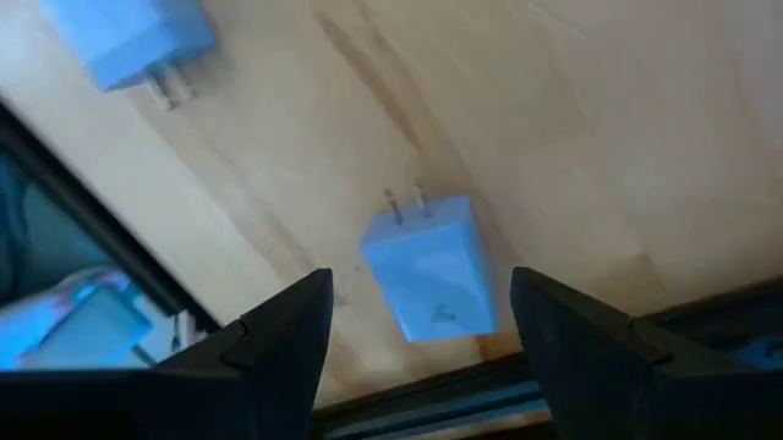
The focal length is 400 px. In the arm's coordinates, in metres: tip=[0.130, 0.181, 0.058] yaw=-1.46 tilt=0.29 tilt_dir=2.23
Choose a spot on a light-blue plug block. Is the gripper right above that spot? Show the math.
Light-blue plug block: pixel (422, 252)
Where the gripper would land: (456, 182)
Gap right in the picture ≈ -0.008 m
Gap up in the picture ≈ -0.017 m
Picture right, in the arm's axes = (cos(yaw), sin(yaw)) = (cos(-1.46), sin(-1.46)) = (0.111, -0.994)
Picture up, in the arm's axes = (-sin(yaw), cos(yaw)) = (0.994, 0.111)
Move = gap right * picture right + gap up * picture up = -0.008 * (0.111, -0.994) + (-0.017) * (0.994, 0.111) = (-0.018, 0.006) m
New position = tip + move = (0.130, 0.181) + (-0.018, 0.006) = (0.112, 0.187) m
Distance to move = sqrt((-0.018)^2 + 0.006^2) = 0.019 m
Lined up (within 0.02 m)? 0.019 < 0.02, so yes
